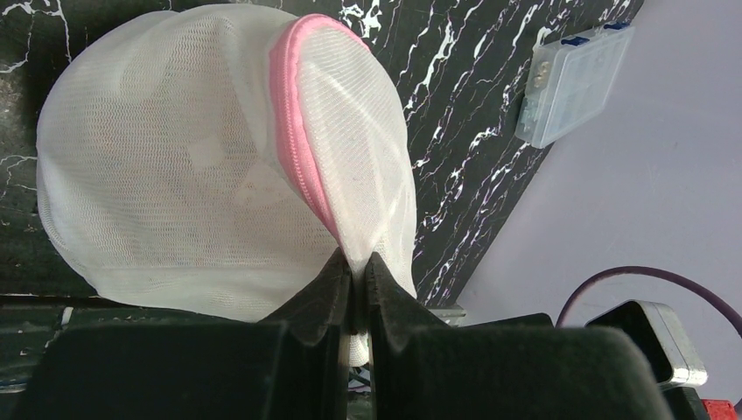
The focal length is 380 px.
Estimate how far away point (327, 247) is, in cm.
15.3
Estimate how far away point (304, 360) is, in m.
0.045
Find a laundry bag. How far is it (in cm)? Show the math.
Position in the image: (225, 168)
Opposite edges: (38, 166), (409, 159)
Size in pixels = √((409 - 38)² + (166 - 159)²) = 371 px
Real size ≈ 15.6 cm
Depth = focal length · real size / size in pixels = 380 · 15.6 / 371 = 16.0 cm
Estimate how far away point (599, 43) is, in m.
0.498
